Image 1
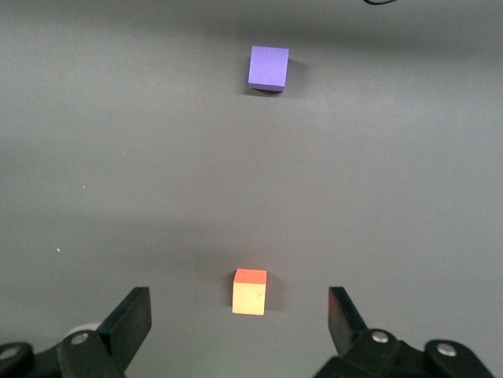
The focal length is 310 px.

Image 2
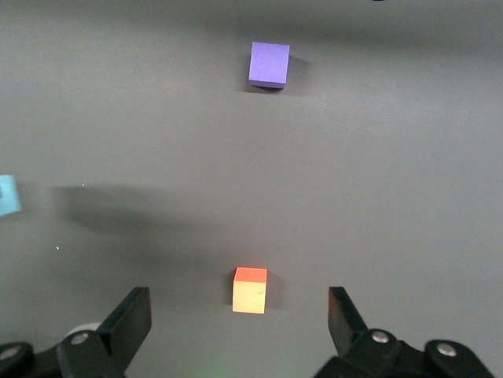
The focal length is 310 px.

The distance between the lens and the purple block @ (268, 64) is 19 in.
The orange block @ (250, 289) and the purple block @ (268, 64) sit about 16 in from each other.
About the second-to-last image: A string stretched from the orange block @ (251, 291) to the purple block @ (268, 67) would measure 16 in.
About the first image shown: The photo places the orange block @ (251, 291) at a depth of 22 in.
